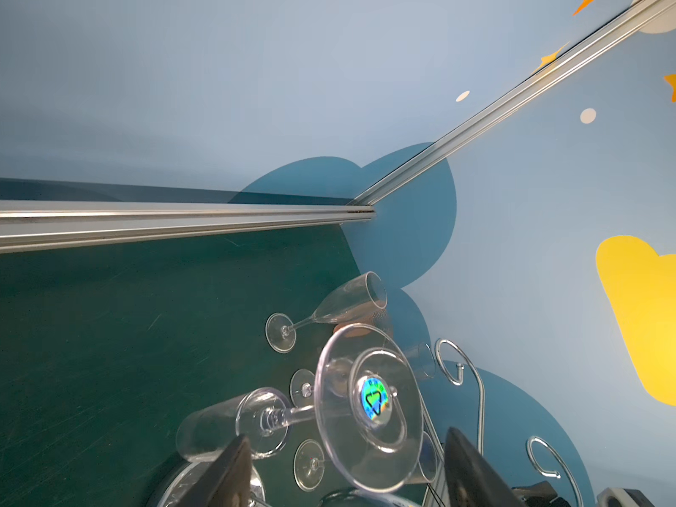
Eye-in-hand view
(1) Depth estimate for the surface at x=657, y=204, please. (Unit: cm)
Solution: around 54.5 cm
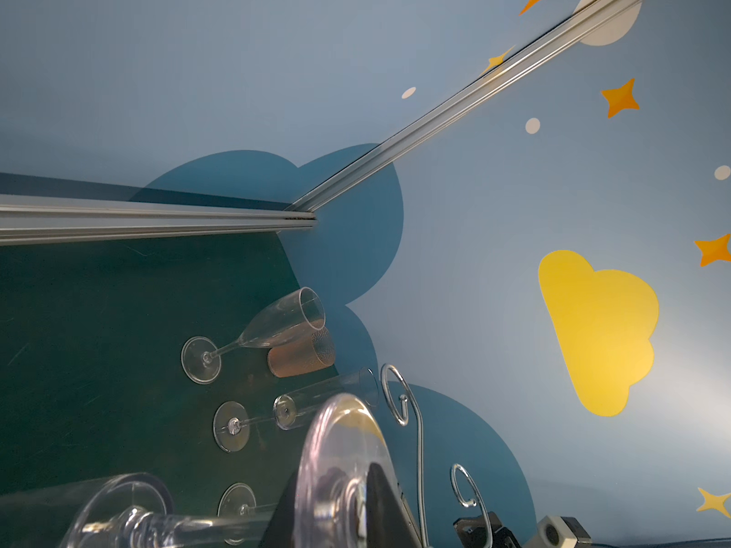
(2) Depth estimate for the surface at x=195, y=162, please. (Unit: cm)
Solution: around 40.1 cm
